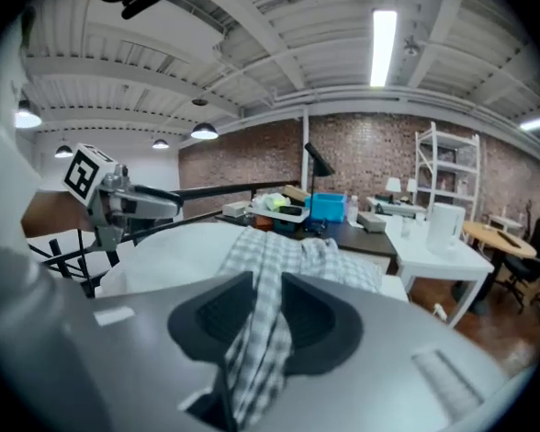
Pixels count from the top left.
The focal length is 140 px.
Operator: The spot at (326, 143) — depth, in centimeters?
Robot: 244.5
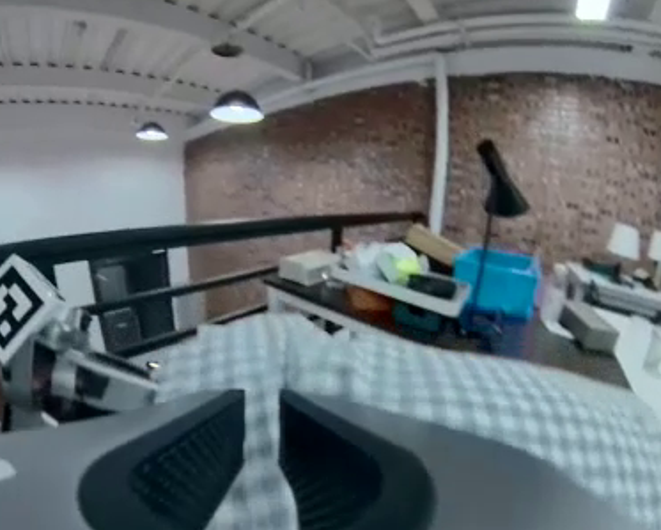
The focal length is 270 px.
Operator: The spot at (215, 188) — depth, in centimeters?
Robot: 506.9
